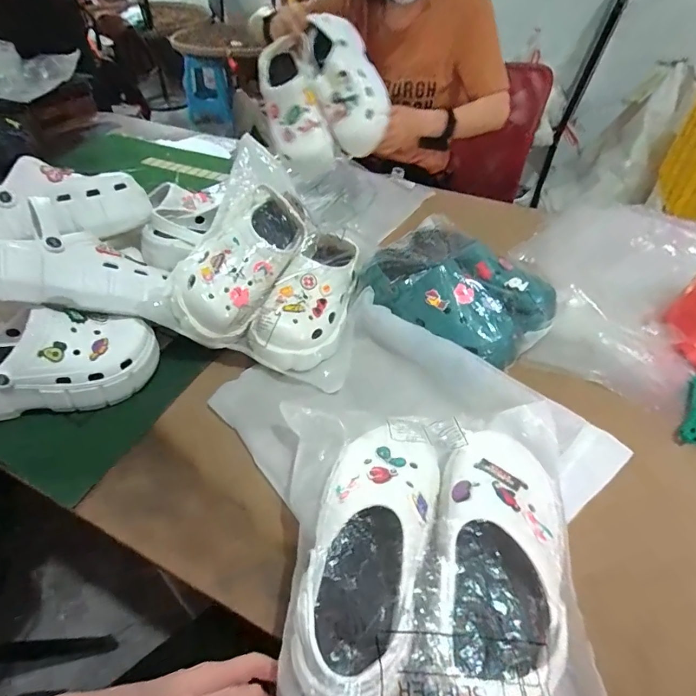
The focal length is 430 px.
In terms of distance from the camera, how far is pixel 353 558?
334 mm

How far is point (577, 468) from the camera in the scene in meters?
0.468

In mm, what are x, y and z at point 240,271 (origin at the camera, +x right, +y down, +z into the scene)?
(-145, -103, 573)

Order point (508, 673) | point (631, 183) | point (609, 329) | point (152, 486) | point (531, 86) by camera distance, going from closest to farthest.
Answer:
point (508, 673) → point (152, 486) → point (609, 329) → point (531, 86) → point (631, 183)

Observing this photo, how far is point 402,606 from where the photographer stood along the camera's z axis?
0.303m

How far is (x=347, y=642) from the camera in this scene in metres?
0.304

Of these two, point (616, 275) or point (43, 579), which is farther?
point (43, 579)

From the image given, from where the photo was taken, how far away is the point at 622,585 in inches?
16.28

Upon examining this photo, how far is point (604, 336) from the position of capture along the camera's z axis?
632 millimetres

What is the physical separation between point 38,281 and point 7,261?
3.7 centimetres

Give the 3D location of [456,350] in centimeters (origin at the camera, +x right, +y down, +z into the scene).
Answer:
(13.8, 0.3, 56.2)

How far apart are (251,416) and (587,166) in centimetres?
228.6

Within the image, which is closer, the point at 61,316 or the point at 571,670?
the point at 571,670

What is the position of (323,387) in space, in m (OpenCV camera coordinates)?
(-0.034, 0.053, 0.574)

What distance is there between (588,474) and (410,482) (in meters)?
0.207

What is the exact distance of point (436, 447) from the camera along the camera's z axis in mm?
440

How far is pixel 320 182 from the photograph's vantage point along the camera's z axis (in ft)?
3.091

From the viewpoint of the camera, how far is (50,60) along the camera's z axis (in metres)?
1.127

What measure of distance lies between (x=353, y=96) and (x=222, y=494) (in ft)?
2.245

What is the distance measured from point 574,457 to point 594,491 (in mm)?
38

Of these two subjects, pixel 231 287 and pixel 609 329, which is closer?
pixel 231 287

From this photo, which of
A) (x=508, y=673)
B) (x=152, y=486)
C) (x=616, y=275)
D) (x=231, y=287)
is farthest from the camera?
(x=616, y=275)

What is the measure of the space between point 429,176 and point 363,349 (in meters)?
0.730
